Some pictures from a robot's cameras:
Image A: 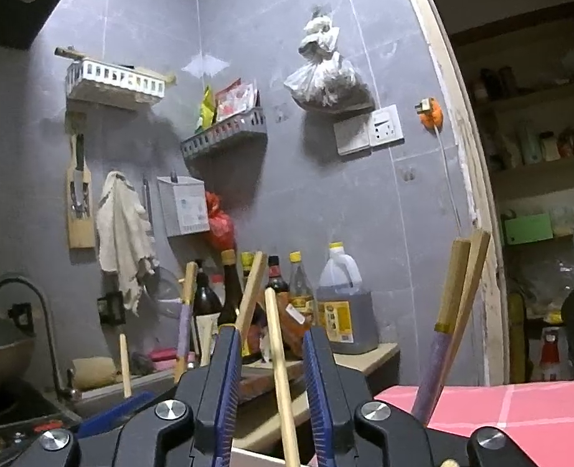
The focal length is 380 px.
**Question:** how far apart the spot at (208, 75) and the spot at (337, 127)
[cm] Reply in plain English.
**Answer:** My estimate is 55.0 cm.

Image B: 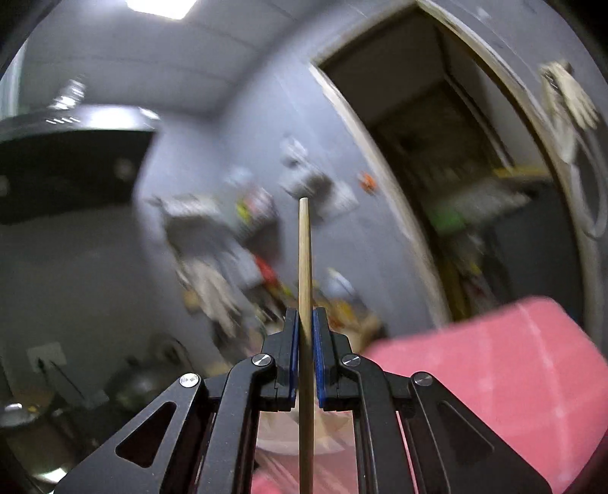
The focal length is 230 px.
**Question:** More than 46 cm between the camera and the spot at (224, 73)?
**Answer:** yes

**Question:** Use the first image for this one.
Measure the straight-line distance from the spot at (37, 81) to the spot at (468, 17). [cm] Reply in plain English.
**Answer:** Estimated: 208.2 cm.

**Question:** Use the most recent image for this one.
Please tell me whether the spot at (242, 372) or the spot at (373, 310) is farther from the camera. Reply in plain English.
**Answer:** It's the spot at (373, 310).

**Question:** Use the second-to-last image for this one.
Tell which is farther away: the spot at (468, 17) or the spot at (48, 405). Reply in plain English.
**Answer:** It's the spot at (468, 17).

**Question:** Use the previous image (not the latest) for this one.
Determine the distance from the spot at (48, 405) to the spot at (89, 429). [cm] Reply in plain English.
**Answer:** It's about 36.5 cm.

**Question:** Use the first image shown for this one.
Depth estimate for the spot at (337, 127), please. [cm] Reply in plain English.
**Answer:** 92.4 cm.

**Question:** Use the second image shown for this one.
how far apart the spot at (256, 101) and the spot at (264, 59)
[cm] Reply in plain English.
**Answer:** Approximately 31.7 cm.

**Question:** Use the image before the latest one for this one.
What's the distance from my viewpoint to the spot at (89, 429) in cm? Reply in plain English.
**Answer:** Maybe 15.9 cm.

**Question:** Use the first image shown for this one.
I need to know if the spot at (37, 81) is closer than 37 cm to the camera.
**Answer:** no

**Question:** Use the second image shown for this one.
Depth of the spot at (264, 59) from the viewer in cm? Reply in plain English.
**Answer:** Somewhere near 103.8 cm.

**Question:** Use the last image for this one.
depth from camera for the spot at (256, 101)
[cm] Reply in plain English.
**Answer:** I'd estimate 111.5 cm.

